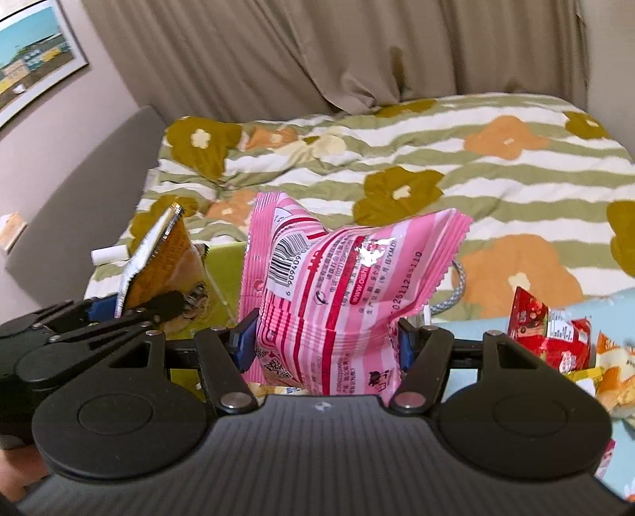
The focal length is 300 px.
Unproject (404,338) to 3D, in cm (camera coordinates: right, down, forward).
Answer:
(3.0, 3.4, 10.2)

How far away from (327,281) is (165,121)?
1634mm

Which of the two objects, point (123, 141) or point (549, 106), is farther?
point (123, 141)

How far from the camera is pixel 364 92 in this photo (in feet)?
3.554

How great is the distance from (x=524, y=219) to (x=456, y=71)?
0.837 m

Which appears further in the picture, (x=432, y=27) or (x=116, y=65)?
(x=116, y=65)

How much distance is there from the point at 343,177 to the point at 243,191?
14.24 inches

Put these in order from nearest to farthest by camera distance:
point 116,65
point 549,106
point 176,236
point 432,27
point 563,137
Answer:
1. point 176,236
2. point 563,137
3. point 549,106
4. point 432,27
5. point 116,65

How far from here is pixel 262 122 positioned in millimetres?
1299

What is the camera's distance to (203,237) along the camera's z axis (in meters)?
0.801

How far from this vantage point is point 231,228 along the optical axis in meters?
0.788

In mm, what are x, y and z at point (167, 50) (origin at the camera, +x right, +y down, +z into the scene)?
(-724, -921, 1028)

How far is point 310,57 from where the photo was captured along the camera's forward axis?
3.172 feet

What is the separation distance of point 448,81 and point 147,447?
4.457 ft

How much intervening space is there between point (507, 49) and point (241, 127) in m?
1.147

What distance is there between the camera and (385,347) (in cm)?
10.9

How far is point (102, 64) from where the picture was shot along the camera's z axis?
0.976 m

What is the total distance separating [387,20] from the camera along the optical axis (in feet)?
2.735

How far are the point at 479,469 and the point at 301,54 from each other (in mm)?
1204

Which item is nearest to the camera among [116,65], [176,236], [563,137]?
[176,236]

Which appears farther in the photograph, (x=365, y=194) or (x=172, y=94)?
(x=172, y=94)

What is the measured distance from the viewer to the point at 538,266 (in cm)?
48.0

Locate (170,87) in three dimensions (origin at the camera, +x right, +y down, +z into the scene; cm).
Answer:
(-76.0, -79.6, 119.0)
